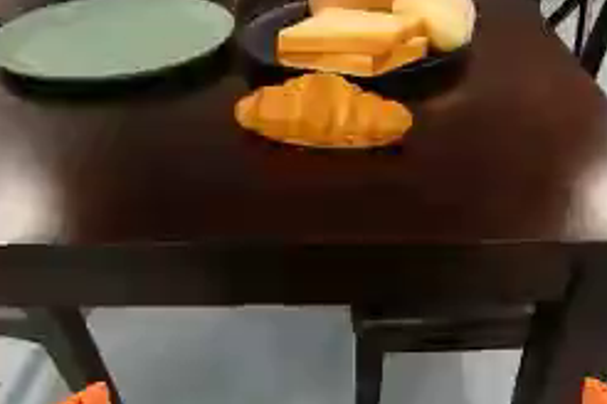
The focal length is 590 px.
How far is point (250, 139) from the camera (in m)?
0.480
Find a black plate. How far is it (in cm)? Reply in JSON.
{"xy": [260, 35], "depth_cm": 63.0}
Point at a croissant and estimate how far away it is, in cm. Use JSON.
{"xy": [314, 109], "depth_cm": 45.4}
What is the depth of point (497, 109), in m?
0.517
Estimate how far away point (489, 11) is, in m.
0.727
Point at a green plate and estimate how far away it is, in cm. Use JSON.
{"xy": [102, 38], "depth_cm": 63.5}
